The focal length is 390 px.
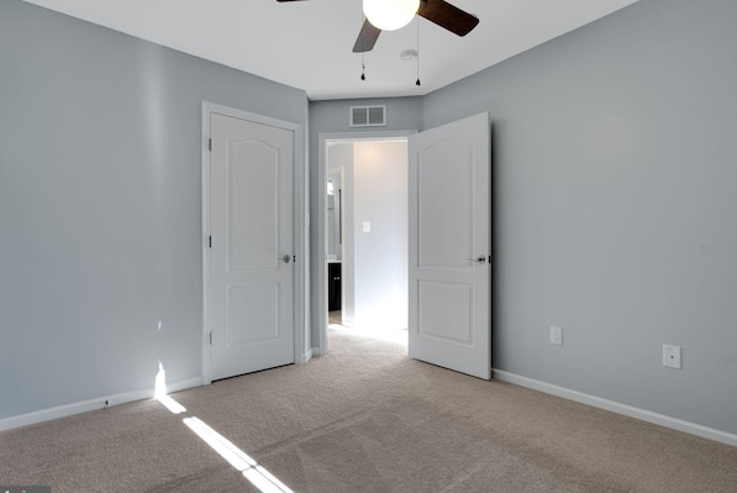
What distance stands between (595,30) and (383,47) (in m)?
1.40

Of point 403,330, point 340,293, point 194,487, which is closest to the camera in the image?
point 194,487

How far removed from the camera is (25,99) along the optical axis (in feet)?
7.41

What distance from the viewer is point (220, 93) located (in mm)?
3072

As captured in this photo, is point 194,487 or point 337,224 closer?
point 194,487

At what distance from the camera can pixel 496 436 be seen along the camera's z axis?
2138 mm

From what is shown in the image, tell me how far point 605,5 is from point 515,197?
1298 millimetres

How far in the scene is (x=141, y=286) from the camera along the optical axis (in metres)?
2.65

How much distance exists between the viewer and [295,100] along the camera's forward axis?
3535 millimetres

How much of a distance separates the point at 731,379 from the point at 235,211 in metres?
3.32

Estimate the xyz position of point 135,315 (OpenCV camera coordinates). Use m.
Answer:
(-1.59, 0.47, 2.62)

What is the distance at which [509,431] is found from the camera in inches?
86.6

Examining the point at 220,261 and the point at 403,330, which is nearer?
the point at 220,261

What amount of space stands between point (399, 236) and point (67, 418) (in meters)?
3.84

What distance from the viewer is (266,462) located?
186 centimetres

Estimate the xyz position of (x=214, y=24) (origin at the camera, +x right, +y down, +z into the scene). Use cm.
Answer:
(-100, -144, 252)

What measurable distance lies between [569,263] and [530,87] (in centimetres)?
135

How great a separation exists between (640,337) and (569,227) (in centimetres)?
80

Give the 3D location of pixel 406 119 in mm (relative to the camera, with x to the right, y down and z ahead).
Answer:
(365, -1220, 3763)

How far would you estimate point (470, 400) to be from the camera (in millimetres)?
2659

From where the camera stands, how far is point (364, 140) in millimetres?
3821

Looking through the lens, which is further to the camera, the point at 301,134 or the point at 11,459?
the point at 301,134

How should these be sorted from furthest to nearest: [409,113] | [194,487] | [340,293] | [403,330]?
[340,293] → [403,330] → [409,113] → [194,487]
